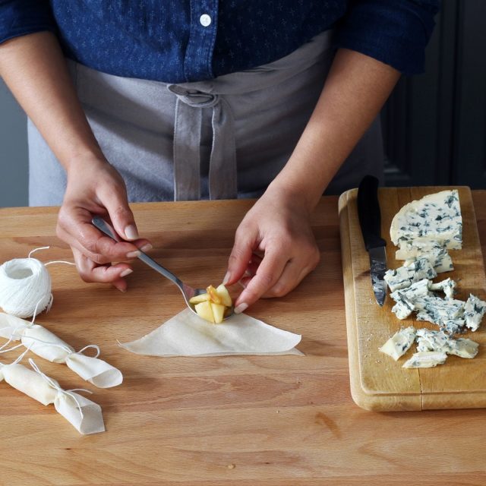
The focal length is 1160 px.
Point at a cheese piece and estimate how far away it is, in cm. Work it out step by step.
Pixel: (430, 221)
Edge pixels: (390, 228), (460, 216)
Size in the image = sqrt((460 - 390)^2 + (228 - 216)^2) = 71 px
Actual size ≈ 8.9 cm
Depth = focal length * actual size / size in the image = 1160 * 8.9 / 71 = 145.4 cm
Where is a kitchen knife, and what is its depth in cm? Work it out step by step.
Pixel: (373, 233)
Edge pixels: (365, 175), (382, 304)
Size in the image = sqrt((382 - 365)^2 + (304 - 175)^2) = 130 px
Actual size ≈ 16.6 cm
Depth = focal length * actual size / size in the image = 1160 * 16.6 / 130 = 148.1 cm
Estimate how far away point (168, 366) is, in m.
1.321
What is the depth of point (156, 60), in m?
1.511
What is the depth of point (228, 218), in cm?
155.1
